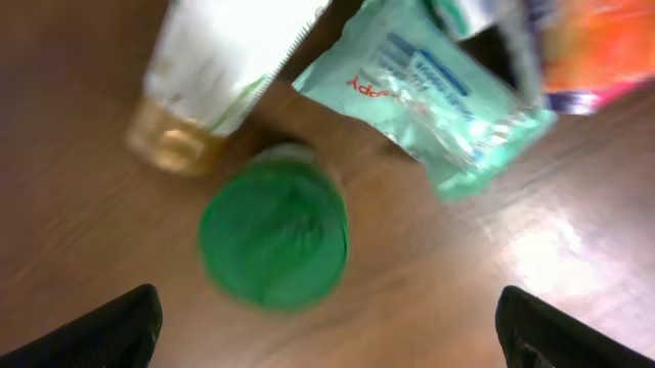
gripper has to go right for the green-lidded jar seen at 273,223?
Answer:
No.
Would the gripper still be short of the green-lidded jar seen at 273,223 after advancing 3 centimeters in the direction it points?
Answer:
Yes.
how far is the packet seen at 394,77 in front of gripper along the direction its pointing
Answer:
Approx. 4 inches.
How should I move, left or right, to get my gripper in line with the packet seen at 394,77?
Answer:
Right.
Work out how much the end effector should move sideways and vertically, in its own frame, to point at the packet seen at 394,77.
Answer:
Right: 1 inch and up: 2 inches.
